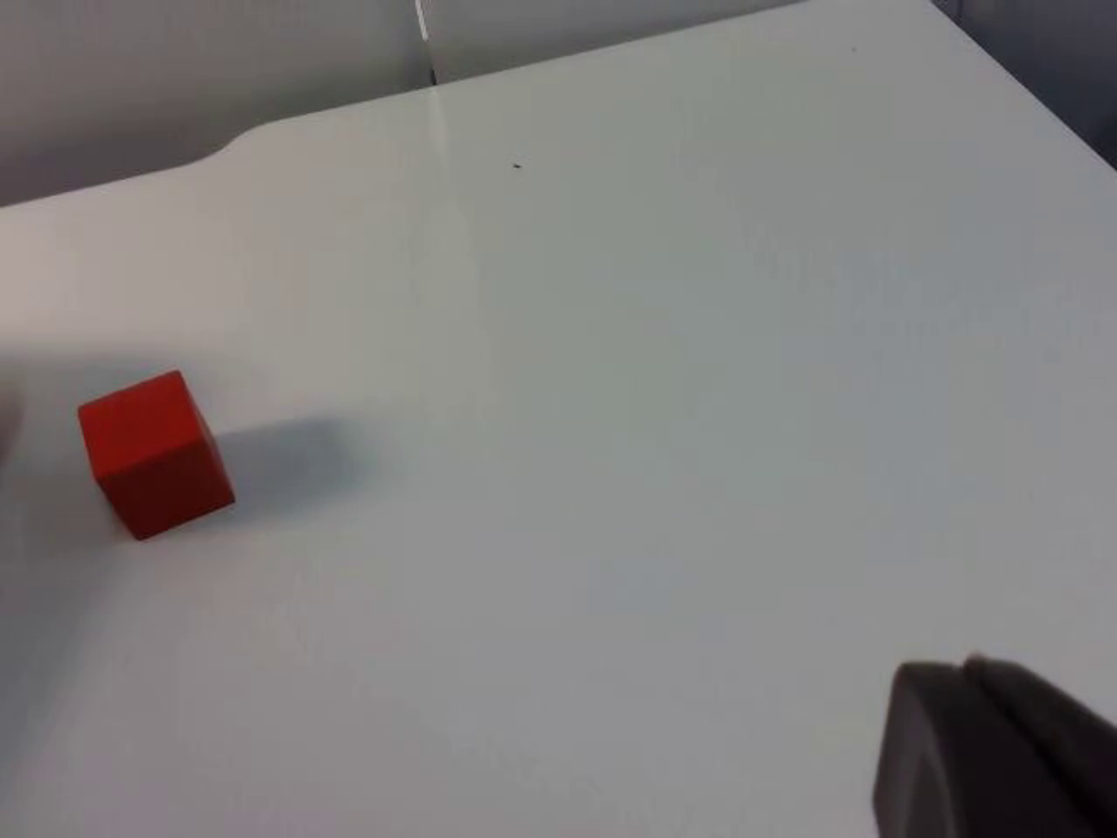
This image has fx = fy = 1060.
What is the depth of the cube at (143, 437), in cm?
49.8
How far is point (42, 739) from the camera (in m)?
0.446
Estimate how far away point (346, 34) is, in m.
0.740
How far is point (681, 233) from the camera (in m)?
0.627
